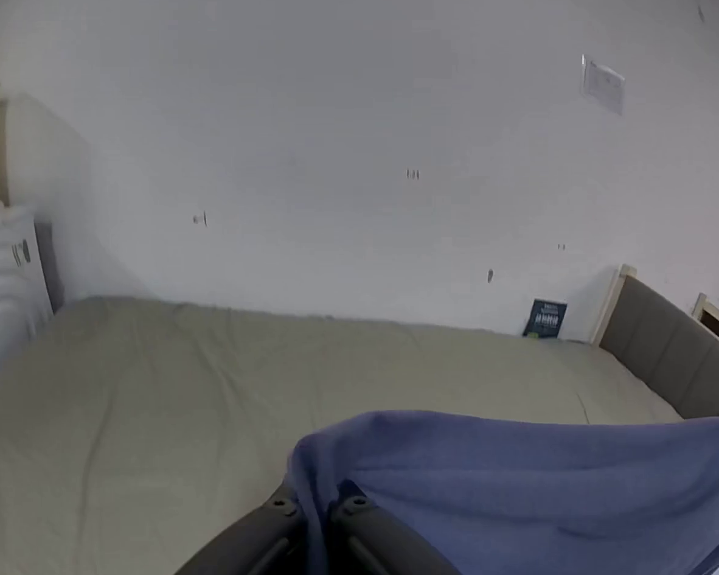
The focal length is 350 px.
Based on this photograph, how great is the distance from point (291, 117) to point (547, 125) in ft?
2.718

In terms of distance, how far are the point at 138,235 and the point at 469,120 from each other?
112.8cm

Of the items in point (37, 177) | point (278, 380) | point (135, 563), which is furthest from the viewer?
point (37, 177)

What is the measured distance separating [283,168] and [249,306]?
1.541 ft

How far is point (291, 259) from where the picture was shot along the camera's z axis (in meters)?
1.090

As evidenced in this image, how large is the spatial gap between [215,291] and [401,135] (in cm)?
77.5

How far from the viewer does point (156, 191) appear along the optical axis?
957 millimetres

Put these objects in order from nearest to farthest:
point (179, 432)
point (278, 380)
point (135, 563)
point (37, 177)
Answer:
point (135, 563) → point (179, 432) → point (278, 380) → point (37, 177)

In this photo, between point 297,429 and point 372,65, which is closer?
point 297,429

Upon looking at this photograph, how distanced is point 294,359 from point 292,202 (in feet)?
1.576

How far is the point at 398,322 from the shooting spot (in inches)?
47.32

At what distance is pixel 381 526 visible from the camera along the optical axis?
0.242ft

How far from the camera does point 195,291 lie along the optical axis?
3.572ft

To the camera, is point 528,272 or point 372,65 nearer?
point 372,65

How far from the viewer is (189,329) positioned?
875mm

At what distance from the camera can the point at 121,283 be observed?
1046 millimetres

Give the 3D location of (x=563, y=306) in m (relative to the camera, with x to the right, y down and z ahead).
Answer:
(0.830, 0.055, 1.263)

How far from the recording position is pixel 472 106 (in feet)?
3.173

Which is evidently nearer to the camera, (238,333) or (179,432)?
(179,432)

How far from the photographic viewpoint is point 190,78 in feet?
2.774

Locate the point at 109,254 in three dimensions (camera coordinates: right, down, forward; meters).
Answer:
(-0.869, -0.146, 1.004)

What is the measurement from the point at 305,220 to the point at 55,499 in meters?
0.952

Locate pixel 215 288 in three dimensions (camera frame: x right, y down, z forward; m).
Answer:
(-0.481, -0.006, 1.093)
